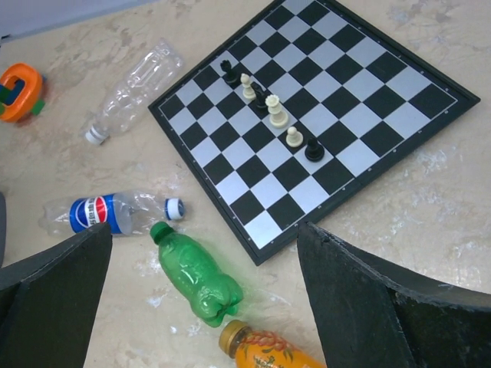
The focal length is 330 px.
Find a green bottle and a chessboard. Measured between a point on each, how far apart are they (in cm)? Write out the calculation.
Green bottle: pixel (213, 293), depth ≈ 37.2 cm
Chessboard: pixel (369, 101), depth ≈ 41.4 cm
Gap across the image ≈ 29.9 cm
Depth gap = 41.4 - 37.2 = 4.2 cm
Total distance = √(gap across the image² + depth gap²) = √(29.9² + 4.2²) = 30.2 cm
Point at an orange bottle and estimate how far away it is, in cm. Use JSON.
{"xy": [258, 349], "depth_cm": 34.2}
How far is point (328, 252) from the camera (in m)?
0.113
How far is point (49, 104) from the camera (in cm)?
68.5
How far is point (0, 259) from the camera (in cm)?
59.7
